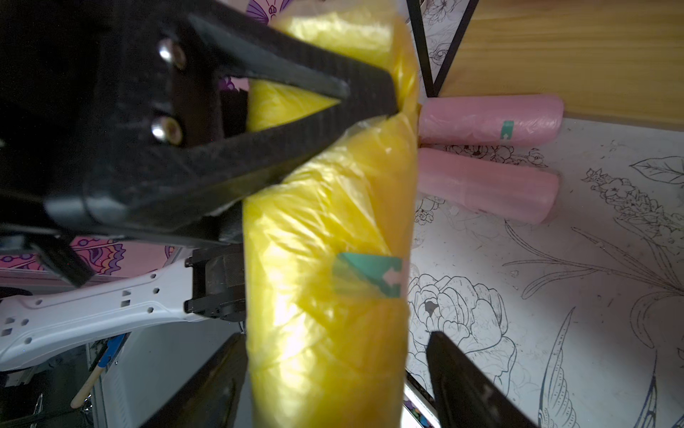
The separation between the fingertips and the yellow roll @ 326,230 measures 5 centimetres.
